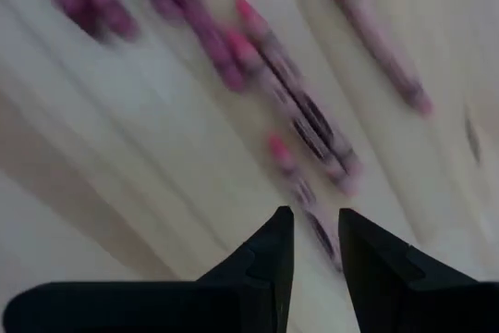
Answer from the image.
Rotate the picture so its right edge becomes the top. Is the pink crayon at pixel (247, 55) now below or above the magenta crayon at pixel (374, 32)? Below.
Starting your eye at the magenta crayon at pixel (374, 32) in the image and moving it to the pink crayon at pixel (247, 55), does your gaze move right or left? Left.
